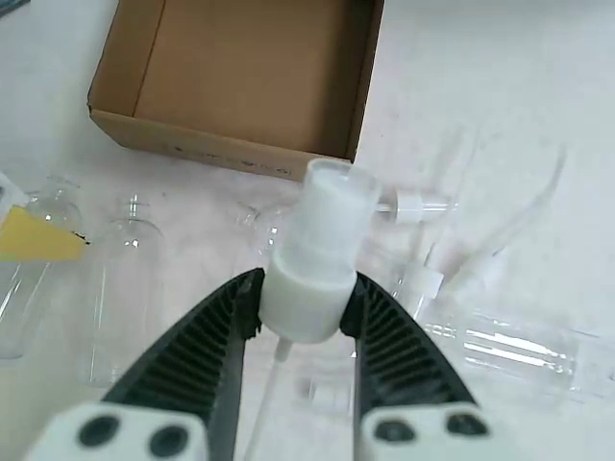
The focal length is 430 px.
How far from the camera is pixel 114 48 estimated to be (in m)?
0.266

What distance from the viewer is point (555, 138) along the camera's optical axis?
316 mm

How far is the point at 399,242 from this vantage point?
0.295 meters

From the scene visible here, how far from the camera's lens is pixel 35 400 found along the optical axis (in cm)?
26.4

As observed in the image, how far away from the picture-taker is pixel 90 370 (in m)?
0.269

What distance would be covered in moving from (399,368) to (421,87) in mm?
267

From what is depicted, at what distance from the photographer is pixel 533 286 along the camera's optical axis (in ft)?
0.970

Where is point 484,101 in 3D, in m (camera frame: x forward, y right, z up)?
(0.319, 0.124, 0.095)

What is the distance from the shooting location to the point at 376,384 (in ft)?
0.298

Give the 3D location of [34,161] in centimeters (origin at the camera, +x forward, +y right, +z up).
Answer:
(28.9, -18.7, 4.6)

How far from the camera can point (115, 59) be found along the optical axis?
0.882 ft

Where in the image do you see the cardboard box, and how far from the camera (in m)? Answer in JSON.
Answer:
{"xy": [251, 77], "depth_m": 0.311}

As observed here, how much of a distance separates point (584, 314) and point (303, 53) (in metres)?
0.268

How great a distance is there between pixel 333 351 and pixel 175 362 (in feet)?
0.647

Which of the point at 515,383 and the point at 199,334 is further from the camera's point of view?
the point at 515,383

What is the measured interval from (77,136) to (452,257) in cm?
26.7

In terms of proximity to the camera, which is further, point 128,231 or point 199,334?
point 128,231
